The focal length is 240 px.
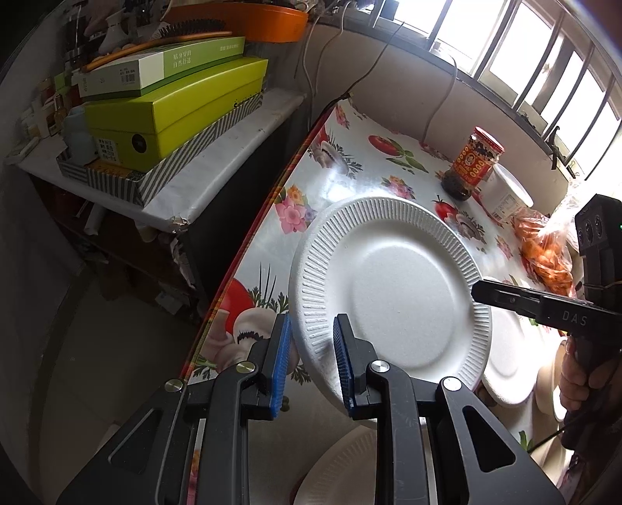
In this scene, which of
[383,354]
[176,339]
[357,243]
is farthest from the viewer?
[176,339]

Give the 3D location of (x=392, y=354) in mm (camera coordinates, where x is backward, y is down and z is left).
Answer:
(-136, 59, -52)

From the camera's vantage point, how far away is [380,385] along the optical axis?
7.2 centimetres

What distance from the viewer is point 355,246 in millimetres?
159

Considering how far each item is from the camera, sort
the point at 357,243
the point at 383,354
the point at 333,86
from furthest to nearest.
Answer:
the point at 333,86
the point at 357,243
the point at 383,354

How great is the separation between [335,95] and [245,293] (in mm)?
532

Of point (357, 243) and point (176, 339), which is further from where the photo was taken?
point (176, 339)

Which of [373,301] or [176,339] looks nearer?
[373,301]

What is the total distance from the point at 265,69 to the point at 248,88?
0.06 meters

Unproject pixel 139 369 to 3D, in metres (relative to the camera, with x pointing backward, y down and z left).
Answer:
(-0.596, 0.370, 0.575)

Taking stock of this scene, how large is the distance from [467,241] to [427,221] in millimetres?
192

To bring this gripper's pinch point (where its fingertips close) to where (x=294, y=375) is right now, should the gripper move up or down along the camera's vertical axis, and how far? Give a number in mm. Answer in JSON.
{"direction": "down", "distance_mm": 50}

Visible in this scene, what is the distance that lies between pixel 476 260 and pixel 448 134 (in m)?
0.39

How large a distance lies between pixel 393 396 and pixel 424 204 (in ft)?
1.06

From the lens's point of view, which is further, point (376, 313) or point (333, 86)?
point (333, 86)

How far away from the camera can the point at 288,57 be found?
402 mm

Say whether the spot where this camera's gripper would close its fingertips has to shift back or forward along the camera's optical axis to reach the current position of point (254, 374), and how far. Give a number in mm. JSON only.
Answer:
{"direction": "back", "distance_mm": 56}

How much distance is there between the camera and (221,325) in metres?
0.16

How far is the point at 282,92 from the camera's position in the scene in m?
0.46

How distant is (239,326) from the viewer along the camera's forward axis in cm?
16.8

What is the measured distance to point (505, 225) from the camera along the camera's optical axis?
397 mm

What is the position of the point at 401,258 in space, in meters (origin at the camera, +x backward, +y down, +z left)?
(-0.169, -0.001, -0.069)

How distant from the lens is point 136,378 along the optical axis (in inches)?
22.62

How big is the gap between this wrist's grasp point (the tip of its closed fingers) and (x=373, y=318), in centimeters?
4.3

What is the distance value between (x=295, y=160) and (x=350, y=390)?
241 mm

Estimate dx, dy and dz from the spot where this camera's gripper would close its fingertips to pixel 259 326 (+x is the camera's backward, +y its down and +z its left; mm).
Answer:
(-44, 15, 38)

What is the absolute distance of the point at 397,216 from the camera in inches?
6.75
